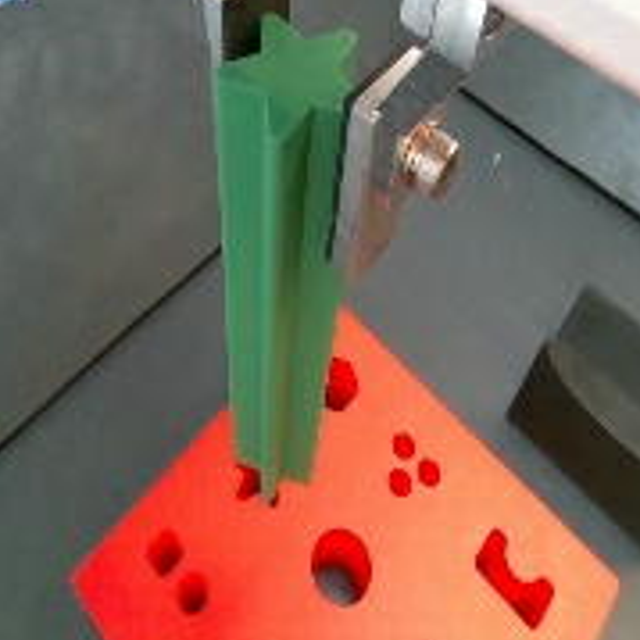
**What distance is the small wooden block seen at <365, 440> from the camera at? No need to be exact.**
This photo doesn't show any small wooden block.

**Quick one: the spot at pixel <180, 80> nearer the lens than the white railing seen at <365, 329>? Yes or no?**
I don't see a white railing.

**How far apart, point to point, are the spot at pixel <437, 577> and the spot at pixel <166, 627>? No need to be exact.**
It comes to 16 centimeters.

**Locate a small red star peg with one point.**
I can't answer that: there isn't a small red star peg in the photo.

**What distance is there between the red block seen at <266, 602> and the spot at pixel <184, 66>? No need to be exact.**
approx 32 centimeters

